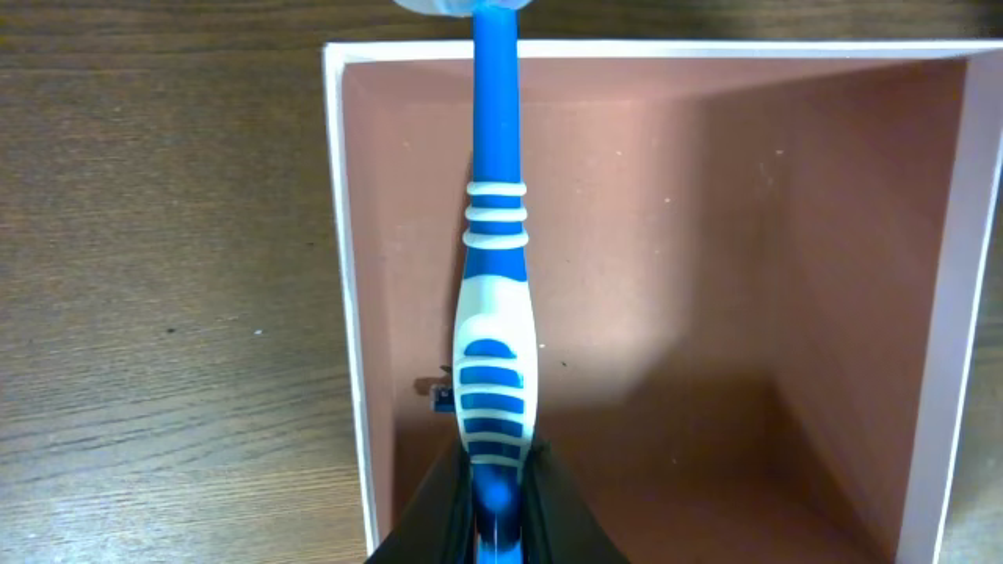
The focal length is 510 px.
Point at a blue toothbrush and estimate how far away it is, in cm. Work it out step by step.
Pixel: (492, 331)
Edges: (461, 285), (527, 285)
Span in the image = 527 - 461 = 66 px
Physical span ≈ 1.1 cm
Depth = focal length × physical span / span in the image = 510 × 1.1 / 66 = 8.5 cm
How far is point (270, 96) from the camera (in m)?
0.205
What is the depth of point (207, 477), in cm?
23.1
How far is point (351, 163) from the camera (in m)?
0.143
